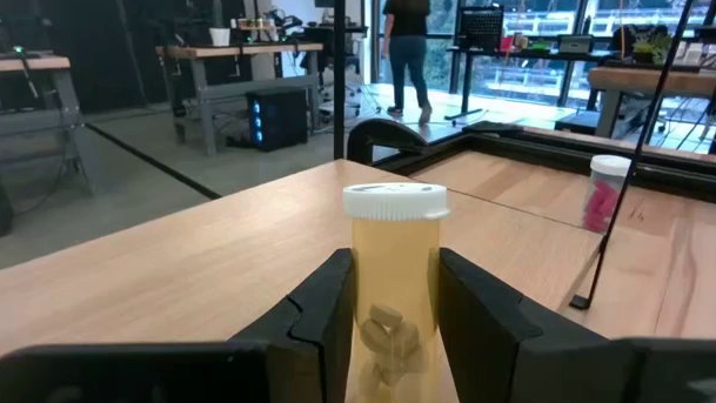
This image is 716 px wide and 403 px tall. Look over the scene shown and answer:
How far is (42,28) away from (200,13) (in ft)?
3.958

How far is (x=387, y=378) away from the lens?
0.102 meters

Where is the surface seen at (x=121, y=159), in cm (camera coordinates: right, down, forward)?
(-185.7, -33.2, 295.9)

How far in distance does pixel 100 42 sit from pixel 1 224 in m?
2.334

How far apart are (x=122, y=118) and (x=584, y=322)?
460.1 centimetres

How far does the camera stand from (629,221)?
12.04 inches

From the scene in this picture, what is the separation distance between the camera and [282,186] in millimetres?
259

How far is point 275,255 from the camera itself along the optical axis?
18.1 centimetres

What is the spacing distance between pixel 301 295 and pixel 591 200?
274mm

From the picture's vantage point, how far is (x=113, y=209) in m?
2.152

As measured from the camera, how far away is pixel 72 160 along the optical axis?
247.9cm

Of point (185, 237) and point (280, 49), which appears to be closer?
point (185, 237)

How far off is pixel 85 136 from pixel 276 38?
1.737 metres

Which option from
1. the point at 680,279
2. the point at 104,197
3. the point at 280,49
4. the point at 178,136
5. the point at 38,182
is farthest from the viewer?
the point at 178,136

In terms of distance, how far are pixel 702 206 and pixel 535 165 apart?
15.2cm

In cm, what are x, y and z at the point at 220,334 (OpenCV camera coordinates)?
(-4.9, 4.7, 13.4)

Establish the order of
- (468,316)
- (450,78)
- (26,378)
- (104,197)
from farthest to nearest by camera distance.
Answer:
(450,78) → (104,197) → (468,316) → (26,378)

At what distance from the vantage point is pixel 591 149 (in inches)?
17.52

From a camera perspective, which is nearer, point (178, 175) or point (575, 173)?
point (575, 173)

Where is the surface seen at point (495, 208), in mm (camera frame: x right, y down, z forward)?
(81, 4, 223)

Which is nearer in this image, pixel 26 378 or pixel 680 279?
pixel 26 378

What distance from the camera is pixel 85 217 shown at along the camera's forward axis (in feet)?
6.754

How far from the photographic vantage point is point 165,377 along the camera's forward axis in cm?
3.6
